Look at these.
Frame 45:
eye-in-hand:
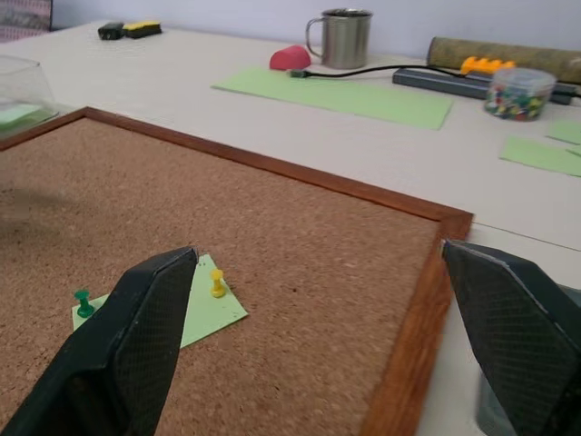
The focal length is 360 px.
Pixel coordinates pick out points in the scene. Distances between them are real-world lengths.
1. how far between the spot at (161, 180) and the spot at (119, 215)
The straight-line distance between the spot at (161, 180) and the spot at (119, 215) is 4.6 centimetres.
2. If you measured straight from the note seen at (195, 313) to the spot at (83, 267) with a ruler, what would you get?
Measured point to point, the note seen at (195, 313) and the spot at (83, 267) are 7.7 centimetres apart.
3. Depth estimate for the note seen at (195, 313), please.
The note seen at (195, 313) is at a depth of 17.6 centimetres.
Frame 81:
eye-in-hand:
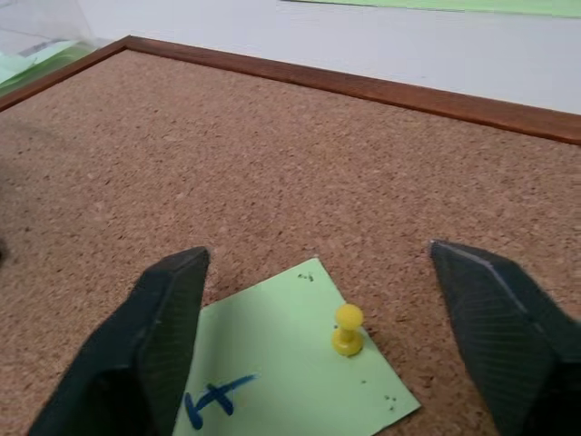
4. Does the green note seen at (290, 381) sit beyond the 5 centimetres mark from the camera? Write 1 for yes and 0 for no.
1
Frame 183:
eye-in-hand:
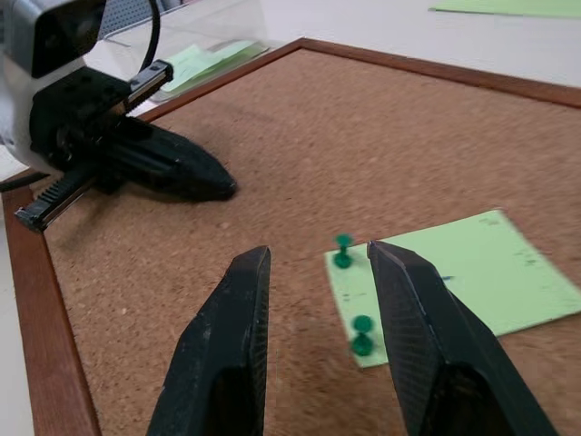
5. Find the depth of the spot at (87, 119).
The spot at (87, 119) sits 17.8 centimetres from the camera.
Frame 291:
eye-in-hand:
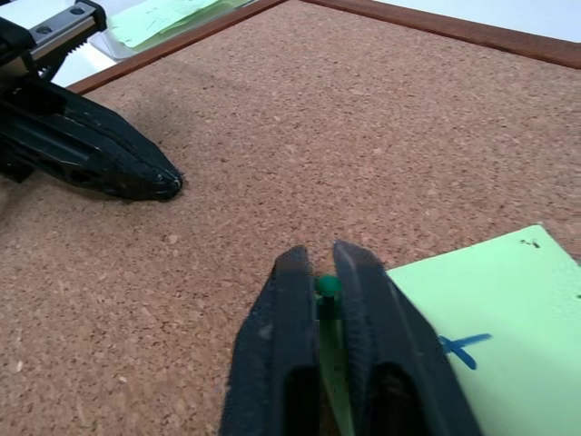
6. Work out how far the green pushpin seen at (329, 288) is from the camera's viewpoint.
The camera's distance to the green pushpin seen at (329, 288) comes out to 8.8 centimetres.
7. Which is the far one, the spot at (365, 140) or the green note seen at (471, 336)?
Seen from the camera, of the spot at (365, 140) and the green note seen at (471, 336) the further one is the spot at (365, 140).
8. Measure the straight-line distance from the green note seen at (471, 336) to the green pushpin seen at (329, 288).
The green pushpin seen at (329, 288) lies at a distance from the green note seen at (471, 336) of about 3.8 centimetres.
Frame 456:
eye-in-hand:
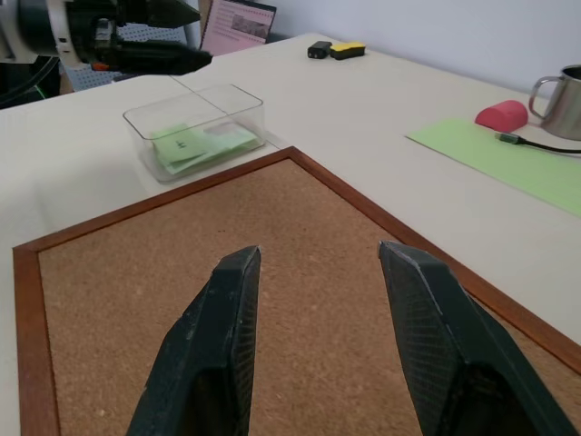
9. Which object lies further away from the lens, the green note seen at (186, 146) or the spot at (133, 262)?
For the green note seen at (186, 146) versus the spot at (133, 262), the deeper object is the green note seen at (186, 146).
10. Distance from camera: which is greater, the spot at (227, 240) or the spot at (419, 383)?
Looking at the spot at (227, 240) and the spot at (419, 383), the one further back is the spot at (227, 240).
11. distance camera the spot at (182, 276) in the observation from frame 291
Seen from the camera, the spot at (182, 276) in the observation from frame 291 lies at a depth of 11.7 centimetres.
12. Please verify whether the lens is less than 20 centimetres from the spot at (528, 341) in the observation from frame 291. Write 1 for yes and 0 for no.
1
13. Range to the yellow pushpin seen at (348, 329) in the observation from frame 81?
The camera is separated from the yellow pushpin seen at (348, 329) in the observation from frame 81 by 8.6 centimetres.
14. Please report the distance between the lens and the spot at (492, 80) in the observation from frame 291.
The distance between the lens and the spot at (492, 80) in the observation from frame 291 is 16.0 centimetres.
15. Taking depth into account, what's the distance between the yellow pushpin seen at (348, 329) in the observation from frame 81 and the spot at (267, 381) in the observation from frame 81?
The real-world distance between the yellow pushpin seen at (348, 329) in the observation from frame 81 and the spot at (267, 381) in the observation from frame 81 is approximately 2.5 centimetres.
